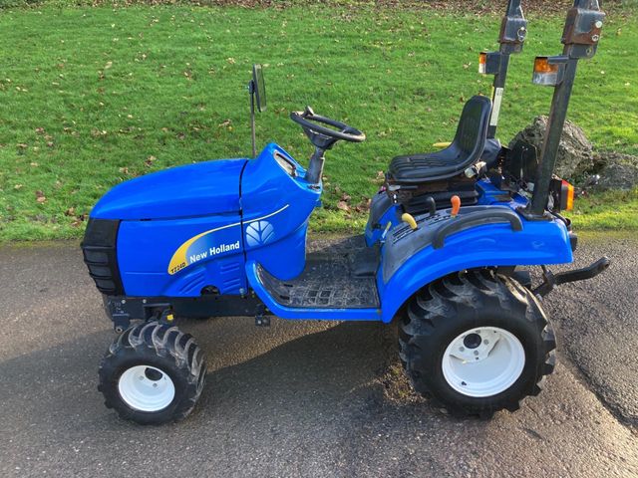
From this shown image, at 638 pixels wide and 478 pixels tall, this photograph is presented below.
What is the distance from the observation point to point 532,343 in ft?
8.52

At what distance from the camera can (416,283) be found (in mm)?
2574

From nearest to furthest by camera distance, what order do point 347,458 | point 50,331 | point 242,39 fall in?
point 347,458 < point 50,331 < point 242,39

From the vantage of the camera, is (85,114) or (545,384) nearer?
(545,384)

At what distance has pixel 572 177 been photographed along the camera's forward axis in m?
5.72

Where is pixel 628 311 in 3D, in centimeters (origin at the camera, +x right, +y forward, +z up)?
(218, 373, -51)

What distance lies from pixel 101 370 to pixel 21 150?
516 centimetres

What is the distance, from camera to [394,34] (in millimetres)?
10562

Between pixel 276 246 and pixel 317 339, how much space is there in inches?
33.4

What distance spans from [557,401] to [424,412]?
74cm

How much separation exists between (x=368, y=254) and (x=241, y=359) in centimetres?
103

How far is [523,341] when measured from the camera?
260cm

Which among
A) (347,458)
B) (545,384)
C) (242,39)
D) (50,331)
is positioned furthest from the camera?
(242,39)

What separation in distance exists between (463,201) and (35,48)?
949cm

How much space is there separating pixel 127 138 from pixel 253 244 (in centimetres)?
486

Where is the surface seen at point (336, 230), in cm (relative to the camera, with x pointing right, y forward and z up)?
(17, 508, 8)

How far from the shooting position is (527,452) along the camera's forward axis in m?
2.53

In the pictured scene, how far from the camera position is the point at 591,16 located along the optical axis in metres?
2.15

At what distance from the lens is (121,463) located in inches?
98.7

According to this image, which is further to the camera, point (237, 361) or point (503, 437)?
point (237, 361)

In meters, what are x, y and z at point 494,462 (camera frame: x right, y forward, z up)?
(0.82, 2.47, -1.04)

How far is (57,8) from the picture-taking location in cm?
1195
